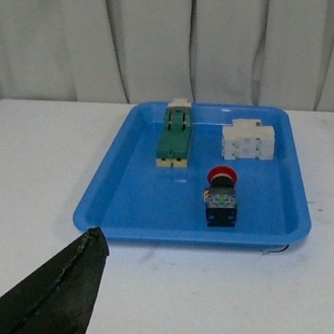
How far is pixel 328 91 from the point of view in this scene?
0.684 metres

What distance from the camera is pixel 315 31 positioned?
62.2cm

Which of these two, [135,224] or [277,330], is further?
[135,224]

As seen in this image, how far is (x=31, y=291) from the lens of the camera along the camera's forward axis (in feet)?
0.264

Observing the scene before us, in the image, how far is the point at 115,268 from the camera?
0.447 metres

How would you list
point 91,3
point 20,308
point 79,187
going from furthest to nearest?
point 91,3 > point 79,187 > point 20,308

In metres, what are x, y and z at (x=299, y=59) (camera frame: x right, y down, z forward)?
(0.224, -0.183, 0.658)

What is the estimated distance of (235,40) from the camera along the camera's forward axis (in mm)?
658

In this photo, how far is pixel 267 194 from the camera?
525 mm

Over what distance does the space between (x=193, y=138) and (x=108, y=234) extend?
0.258 metres

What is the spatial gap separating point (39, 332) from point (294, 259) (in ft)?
1.312

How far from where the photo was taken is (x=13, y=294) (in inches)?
3.15

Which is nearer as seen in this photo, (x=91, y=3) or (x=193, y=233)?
(x=193, y=233)

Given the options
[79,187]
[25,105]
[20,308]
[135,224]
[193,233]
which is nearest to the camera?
[20,308]

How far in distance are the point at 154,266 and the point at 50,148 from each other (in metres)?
0.302

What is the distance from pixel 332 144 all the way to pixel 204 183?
233 millimetres

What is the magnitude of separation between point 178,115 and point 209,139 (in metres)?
0.065

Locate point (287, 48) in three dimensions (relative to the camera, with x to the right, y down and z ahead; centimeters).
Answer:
(20.1, -19.8, 64.8)

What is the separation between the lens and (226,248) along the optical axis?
18.05 inches

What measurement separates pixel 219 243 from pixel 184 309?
75mm

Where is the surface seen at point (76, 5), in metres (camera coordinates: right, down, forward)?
(-0.144, -0.260, 0.666)

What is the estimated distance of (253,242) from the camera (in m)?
0.419

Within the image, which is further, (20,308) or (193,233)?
(193,233)
